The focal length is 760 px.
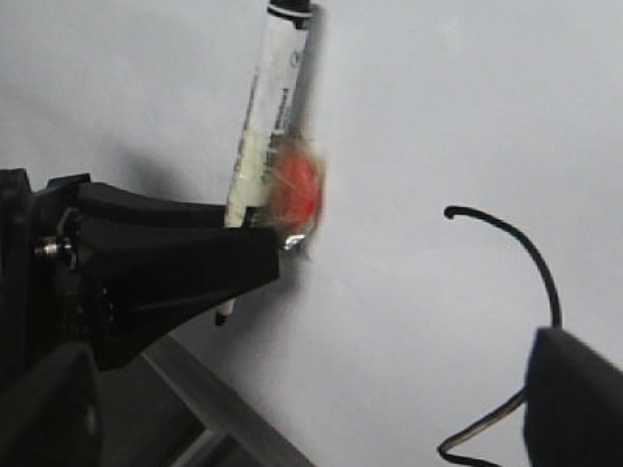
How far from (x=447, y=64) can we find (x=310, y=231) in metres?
0.097

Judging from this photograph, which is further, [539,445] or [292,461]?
[292,461]

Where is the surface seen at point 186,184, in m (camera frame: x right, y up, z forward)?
(-0.062, 0.024, 0.373)

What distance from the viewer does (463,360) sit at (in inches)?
10.10

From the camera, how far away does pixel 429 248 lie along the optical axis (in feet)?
0.843

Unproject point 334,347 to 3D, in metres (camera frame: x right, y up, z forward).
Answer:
(0.009, -0.046, 0.309)

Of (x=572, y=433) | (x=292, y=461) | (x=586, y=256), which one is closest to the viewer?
(x=572, y=433)

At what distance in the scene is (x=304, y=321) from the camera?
0.320 meters

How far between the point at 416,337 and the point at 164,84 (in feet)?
0.605

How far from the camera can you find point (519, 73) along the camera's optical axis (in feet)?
0.705

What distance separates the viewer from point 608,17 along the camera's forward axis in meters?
0.192

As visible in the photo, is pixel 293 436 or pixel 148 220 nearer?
pixel 148 220

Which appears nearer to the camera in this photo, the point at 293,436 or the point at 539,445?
the point at 539,445

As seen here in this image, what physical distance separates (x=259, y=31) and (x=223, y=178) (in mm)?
73

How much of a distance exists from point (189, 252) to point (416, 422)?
0.102m

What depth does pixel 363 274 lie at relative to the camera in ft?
0.935

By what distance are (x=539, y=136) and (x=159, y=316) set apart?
141mm

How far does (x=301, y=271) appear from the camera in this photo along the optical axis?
315mm

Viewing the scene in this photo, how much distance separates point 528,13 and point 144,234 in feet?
0.491

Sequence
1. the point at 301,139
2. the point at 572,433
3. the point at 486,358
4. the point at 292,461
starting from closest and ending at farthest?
the point at 572,433 < the point at 486,358 < the point at 301,139 < the point at 292,461

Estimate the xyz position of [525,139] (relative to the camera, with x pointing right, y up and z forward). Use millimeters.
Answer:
(62, 27, 218)

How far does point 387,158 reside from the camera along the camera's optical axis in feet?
0.862

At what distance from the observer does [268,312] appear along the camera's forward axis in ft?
1.117
